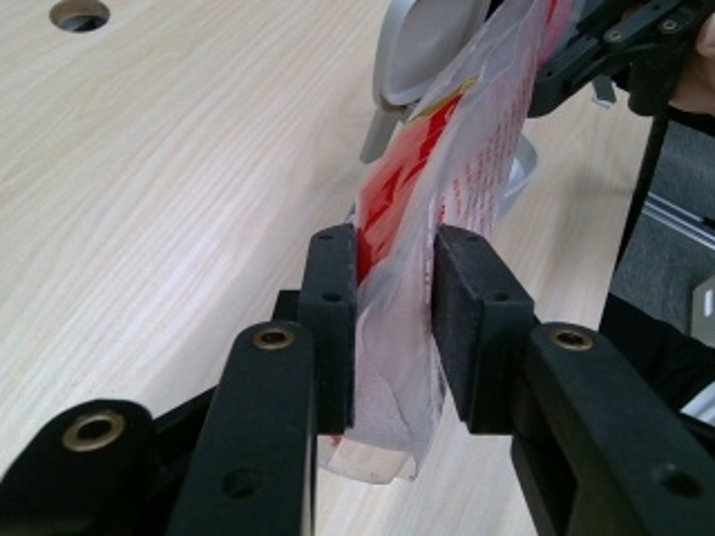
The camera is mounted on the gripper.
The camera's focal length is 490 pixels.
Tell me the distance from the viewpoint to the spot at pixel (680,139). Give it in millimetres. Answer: 1492 millimetres.
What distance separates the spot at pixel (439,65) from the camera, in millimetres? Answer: 295 millimetres.
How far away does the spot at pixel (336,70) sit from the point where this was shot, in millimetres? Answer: 453 millimetres.
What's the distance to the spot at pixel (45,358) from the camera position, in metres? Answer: 0.29 metres.
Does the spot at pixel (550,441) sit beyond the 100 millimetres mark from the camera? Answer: No.
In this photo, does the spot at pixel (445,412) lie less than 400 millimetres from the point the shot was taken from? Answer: Yes.
